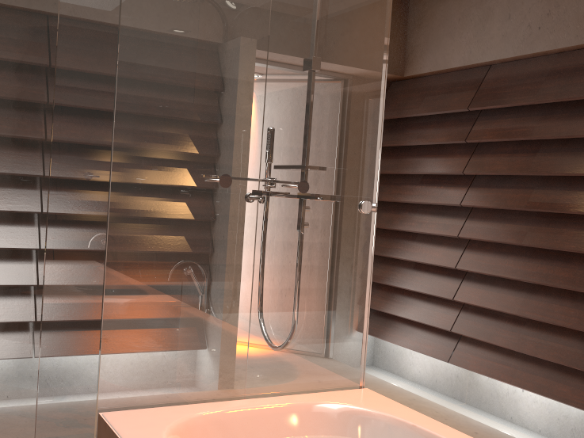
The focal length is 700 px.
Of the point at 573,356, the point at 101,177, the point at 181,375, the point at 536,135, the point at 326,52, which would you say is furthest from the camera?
the point at 536,135

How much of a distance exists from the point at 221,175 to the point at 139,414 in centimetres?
71

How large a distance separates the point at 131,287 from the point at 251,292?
0.38 m

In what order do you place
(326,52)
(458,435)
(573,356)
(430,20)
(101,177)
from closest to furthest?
(458,435)
(326,52)
(101,177)
(573,356)
(430,20)

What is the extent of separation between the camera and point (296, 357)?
2.24 meters

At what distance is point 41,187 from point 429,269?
2673mm

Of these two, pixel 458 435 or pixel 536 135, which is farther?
pixel 536 135

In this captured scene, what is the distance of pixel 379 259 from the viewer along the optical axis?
16.3ft

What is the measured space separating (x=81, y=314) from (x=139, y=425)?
3.45 feet

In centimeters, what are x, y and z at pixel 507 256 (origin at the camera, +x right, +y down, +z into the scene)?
(120, 21, 391)

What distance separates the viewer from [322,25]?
2.21m

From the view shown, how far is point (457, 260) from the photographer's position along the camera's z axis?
13.8 ft

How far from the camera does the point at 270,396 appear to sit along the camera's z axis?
7.23 ft

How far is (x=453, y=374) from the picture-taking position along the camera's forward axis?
14.5 feet

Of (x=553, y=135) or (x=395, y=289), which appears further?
(x=395, y=289)

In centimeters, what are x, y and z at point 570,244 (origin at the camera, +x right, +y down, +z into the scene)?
(139, 13, 349)

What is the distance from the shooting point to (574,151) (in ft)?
11.7

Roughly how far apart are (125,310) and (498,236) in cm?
254

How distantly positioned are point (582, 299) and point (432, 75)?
189 centimetres

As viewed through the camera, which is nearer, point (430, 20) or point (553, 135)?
point (553, 135)

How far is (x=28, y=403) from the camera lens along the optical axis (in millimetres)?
2606

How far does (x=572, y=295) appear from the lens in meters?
3.55

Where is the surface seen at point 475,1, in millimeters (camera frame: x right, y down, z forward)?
(1112, -1318, 4249)
